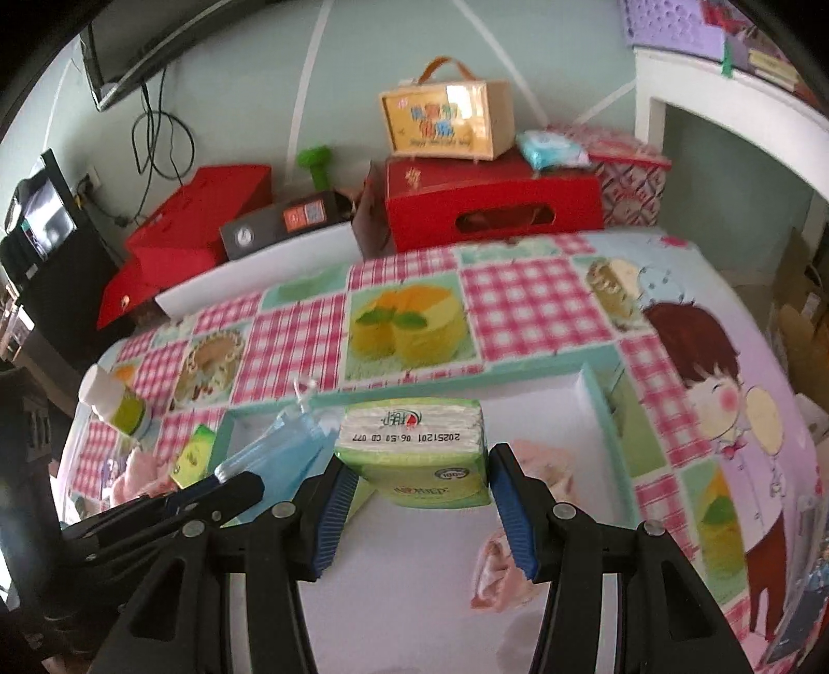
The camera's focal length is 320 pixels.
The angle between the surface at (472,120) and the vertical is 1°.
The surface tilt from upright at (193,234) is 70°.
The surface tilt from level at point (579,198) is 68°.
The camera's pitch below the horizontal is 48°.
